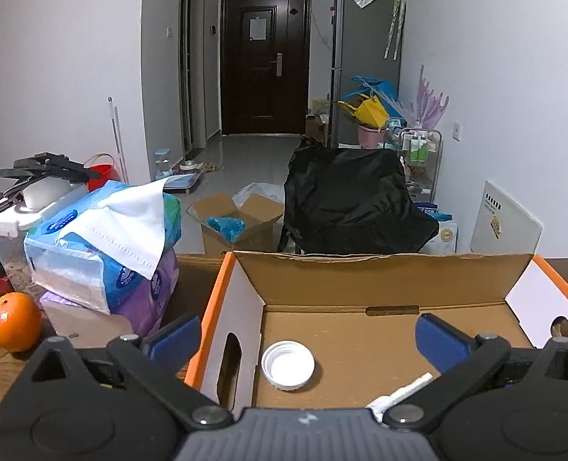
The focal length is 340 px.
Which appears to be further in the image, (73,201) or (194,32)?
(194,32)

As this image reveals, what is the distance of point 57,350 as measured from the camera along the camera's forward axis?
77mm

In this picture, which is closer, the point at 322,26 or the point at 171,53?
the point at 171,53

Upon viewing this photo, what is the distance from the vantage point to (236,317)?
0.866 ft

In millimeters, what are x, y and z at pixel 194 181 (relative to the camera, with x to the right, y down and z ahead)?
(-732, -397, 2654)

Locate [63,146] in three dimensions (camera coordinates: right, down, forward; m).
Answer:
(-1.872, -0.705, 2.338)

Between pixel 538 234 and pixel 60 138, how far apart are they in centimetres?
317.0

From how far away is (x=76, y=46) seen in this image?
1.969 m

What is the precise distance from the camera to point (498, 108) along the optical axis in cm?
109.2

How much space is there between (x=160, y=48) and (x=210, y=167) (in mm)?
1218

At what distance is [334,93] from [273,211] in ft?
4.583

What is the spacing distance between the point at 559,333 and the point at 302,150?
1.136m

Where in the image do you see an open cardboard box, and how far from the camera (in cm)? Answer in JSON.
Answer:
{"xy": [383, 276], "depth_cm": 31.2}

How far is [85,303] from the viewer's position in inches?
9.23

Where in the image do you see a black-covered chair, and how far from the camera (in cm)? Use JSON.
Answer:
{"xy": [356, 199], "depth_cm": 133.2}

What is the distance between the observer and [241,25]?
377.8cm

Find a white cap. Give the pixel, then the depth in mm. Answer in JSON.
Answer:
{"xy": [287, 366], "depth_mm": 255}

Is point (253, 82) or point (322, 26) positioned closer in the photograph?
point (322, 26)

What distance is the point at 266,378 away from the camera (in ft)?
0.820

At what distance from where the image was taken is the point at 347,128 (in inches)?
105.55
